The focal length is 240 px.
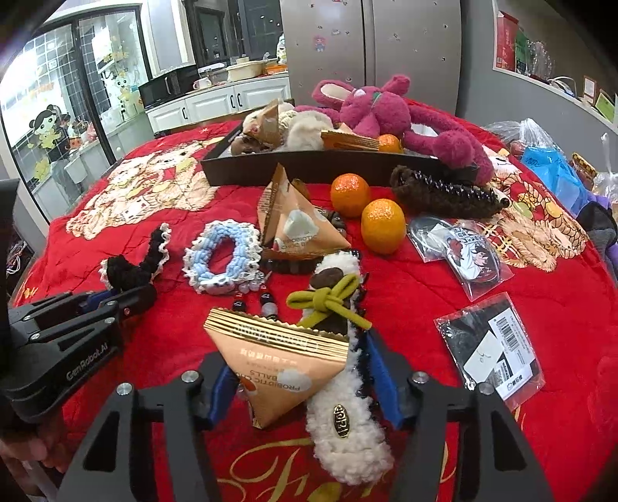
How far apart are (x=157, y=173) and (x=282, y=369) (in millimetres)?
395

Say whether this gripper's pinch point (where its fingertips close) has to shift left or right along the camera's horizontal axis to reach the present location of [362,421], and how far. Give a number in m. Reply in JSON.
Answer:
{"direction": "right", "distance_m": 0.022}

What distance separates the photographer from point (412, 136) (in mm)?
229

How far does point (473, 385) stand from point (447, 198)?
0.156m

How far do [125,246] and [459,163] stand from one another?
1.154ft

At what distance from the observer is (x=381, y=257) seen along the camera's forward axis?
0.554 ft

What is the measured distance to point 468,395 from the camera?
0.062 metres

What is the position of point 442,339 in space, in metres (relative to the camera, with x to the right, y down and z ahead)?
(0.084, 0.044, 0.121)

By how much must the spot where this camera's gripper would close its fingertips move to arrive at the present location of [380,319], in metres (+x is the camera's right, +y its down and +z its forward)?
(0.045, -0.004, 0.007)

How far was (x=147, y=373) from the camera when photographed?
120mm

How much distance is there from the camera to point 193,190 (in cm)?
26.3

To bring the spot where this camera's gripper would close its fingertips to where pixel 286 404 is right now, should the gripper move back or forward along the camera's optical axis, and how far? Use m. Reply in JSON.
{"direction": "back", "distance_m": 0.042}

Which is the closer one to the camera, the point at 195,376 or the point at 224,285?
the point at 195,376

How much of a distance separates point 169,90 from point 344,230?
2056 millimetres

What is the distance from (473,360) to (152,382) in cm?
19.7

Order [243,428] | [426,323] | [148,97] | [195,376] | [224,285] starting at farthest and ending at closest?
[148,97] → [224,285] → [426,323] → [243,428] → [195,376]

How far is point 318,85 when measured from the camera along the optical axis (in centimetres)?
28.4

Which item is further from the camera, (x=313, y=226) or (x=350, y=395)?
(x=313, y=226)

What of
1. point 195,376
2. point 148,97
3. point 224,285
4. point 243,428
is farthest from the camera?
point 148,97

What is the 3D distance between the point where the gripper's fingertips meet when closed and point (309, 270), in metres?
0.049

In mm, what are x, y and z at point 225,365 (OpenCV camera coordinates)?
(-32, 40, 85)

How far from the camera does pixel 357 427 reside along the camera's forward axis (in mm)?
77

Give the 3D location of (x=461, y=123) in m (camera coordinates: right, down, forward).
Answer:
(0.356, -0.326, 0.377)

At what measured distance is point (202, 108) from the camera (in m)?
1.406

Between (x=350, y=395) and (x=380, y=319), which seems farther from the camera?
(x=380, y=319)

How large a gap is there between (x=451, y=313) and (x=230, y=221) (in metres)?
0.184

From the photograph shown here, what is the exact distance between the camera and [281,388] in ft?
0.276
